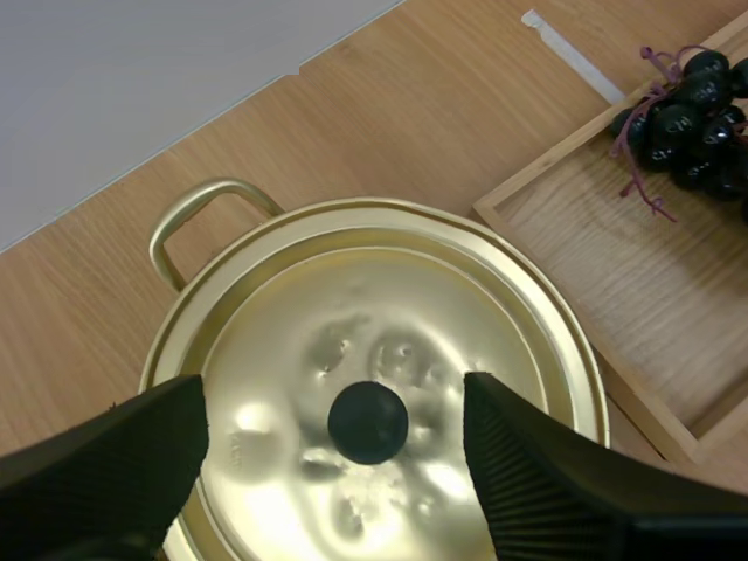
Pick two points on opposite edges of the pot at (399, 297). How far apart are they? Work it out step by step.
True span ≈ 16.5 cm
Edge pixels: (145, 369), (596, 369)
Span in pixels = 596 - 145 = 451 px
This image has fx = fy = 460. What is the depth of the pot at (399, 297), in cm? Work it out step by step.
Distance = focal length * true span / span in pixels = 460 * 16.5 / 451 = 16.8 cm
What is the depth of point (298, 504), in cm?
15.3
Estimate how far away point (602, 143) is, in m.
0.262
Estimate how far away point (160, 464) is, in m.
0.097
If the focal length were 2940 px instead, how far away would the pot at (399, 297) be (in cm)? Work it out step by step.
Distance = focal length * true span / span in pixels = 2940 * 16.5 / 451 = 107.6 cm
